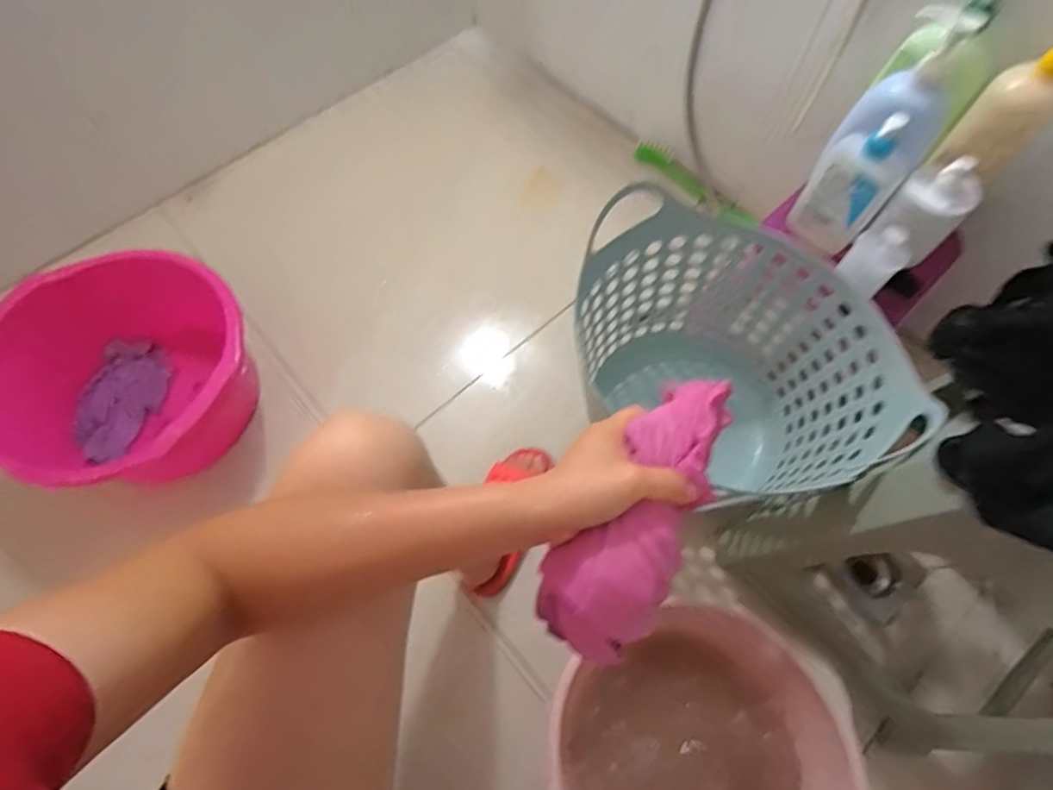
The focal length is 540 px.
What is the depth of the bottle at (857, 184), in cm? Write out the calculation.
Edge pixels: (906, 113), (801, 240)
Real size ≈ 21.3 cm
Size in pixels = √((906 - 801)² + (240 - 113)²) = 165 px
Depth = focal length · real size / size in pixels = 540 · 21.3 / 165 = 69.7 cm
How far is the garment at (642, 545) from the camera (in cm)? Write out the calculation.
Edge pixels: (707, 379), (577, 653)
Real size ≈ 22.7 cm
Size in pixels = √((707 - 577)² + (653 - 379)²) = 303 px
Depth = focal length · real size / size in pixels = 540 · 22.7 / 303 = 40.5 cm
